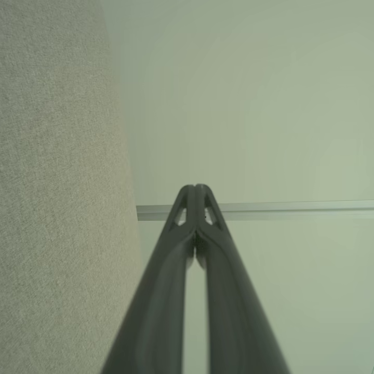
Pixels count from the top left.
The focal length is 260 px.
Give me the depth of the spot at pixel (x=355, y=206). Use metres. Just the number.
0.841
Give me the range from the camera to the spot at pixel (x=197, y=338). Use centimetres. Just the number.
107.2
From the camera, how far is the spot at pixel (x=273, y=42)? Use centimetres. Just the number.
67.6
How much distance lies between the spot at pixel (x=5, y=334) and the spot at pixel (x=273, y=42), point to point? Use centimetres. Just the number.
80.3
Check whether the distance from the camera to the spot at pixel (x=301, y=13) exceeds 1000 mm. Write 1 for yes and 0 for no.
0
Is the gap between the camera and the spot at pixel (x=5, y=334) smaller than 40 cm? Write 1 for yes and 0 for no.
1
